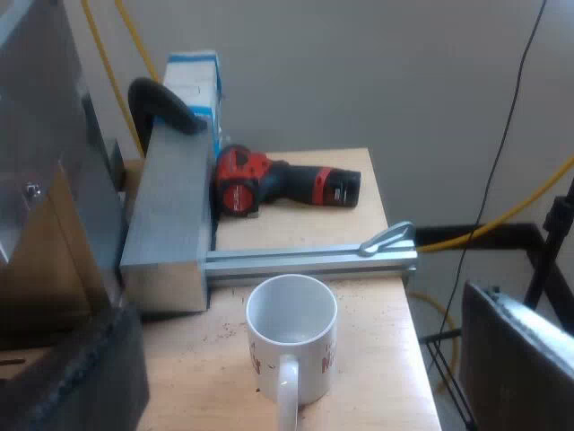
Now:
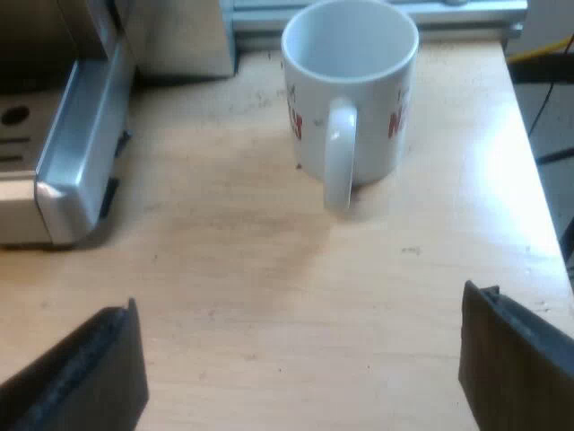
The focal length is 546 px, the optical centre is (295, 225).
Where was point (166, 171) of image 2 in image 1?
[154, 398]
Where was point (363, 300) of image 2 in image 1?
out of view
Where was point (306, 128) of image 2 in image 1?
[263, 369]
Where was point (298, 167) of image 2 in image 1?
[257, 390]
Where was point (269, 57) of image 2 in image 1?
[233, 292]
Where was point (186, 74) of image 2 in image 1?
[169, 311]
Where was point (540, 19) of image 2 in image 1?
[451, 202]
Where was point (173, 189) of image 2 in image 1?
[161, 413]
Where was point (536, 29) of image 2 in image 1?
[449, 209]
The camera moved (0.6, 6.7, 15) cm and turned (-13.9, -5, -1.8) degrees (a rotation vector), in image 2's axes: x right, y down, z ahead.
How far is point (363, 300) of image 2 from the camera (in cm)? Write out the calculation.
In image 1: out of view, so can't triangulate
Depth by eye ≈ 32.1 cm
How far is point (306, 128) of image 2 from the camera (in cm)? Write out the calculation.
In image 1: (263, 369)
Lens distortion: small
Without the rotation = (263, 369) rotated by (13.9, 5, 1.8) degrees = (309, 233)
Shift in y = 233 − 128 = 105 px
Pixels from centre = 233 − 225 = 8 px
Depth = (focal length × move down − pixels from centre × move ahead) ÷ shift = (546 × 6.7 − 8 × 15) ÷ 105 = (3658.2 − 120) ÷ 105 = 3538.2 ÷ 105 = 33.7 cm
